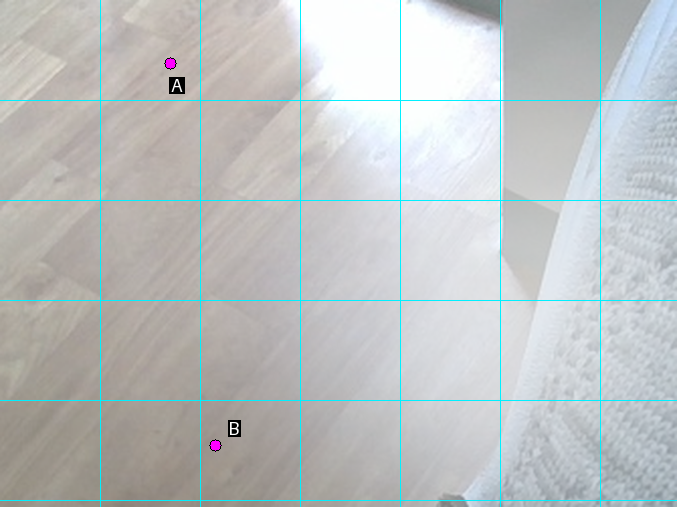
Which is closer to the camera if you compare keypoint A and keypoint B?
Keypoint B.
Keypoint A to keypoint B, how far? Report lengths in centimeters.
55.8 centimetres.
